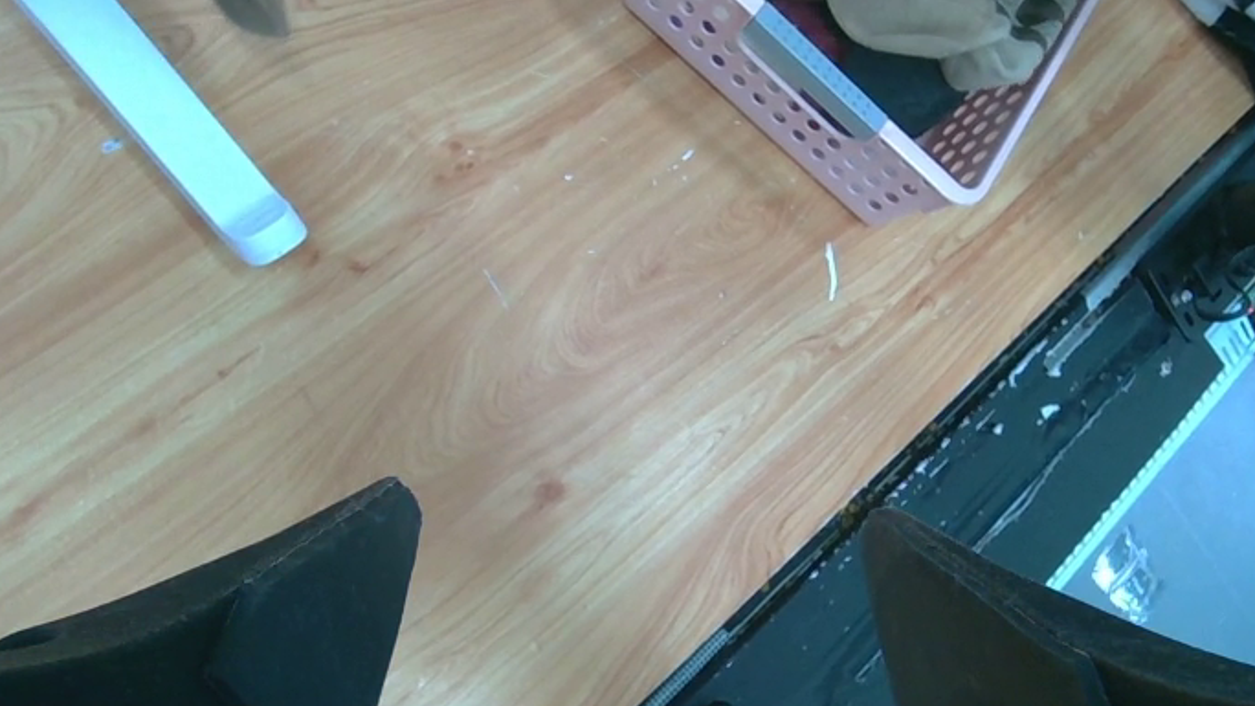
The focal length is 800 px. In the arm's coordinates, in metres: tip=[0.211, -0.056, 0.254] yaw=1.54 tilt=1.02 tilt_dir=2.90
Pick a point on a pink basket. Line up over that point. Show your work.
Pink basket: pixel (699, 4)
Going straight down, the gripper lands at: (472, 504)
Offset right in the image ≈ 0.092 m
Offset up in the image ≈ 0.242 m
Image right, in the arm's axes = (cos(yaw), sin(yaw)) = (cos(1.54), sin(1.54)) = (0.031, 1.000)
Image up, in the arm's axes = (-sin(yaw), cos(yaw)) = (-1.000, 0.031)
Move = offset right * image right + offset up * image up = 0.092 * (0.031, 1.000) + 0.242 * (-1.000, 0.031) = (-0.239, 0.100) m
New position = tip + move = (0.211, -0.056) + (-0.239, 0.100) = (-0.028, 0.044) m
Distance to move = sqrt((-0.239)^2 + 0.100^2) = 0.259 m
Already lined up (within 0.02 m)? 0.259 >= 0.02, so no
